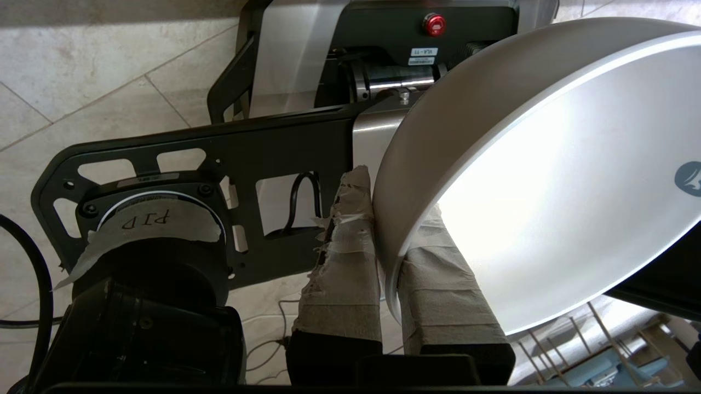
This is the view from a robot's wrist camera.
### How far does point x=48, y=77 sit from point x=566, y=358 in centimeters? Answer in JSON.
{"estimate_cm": 303.0}

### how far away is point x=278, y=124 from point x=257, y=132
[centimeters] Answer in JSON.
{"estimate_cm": 1.8}

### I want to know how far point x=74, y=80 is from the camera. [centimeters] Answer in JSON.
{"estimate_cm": 57.0}

